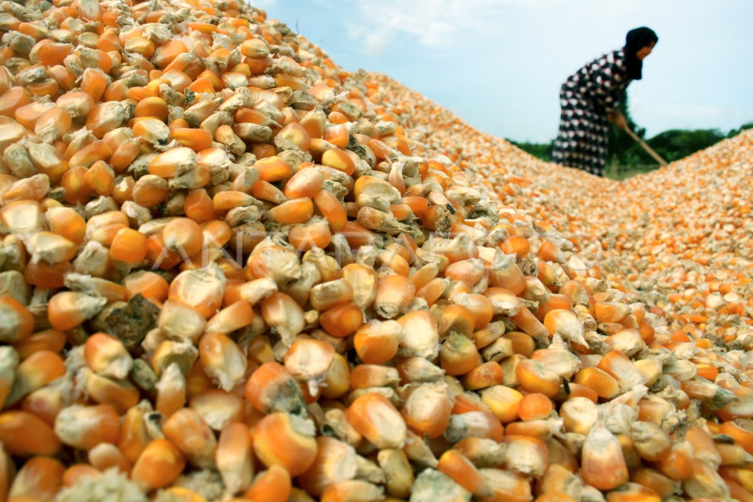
nearest pick (the surface at <265, 406>, the wooden stick @ <646, 147>) = the surface at <265, 406>
the black and white polka dot garment @ <590, 112> camera range = 15.6 feet
closer to camera (the surface at <411, 353> vs the surface at <618, 70>) = the surface at <411, 353>
the headscarf @ <635, 46> range from camera = 14.1 feet
camera-to-surface at <302, 371> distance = 5.3 feet
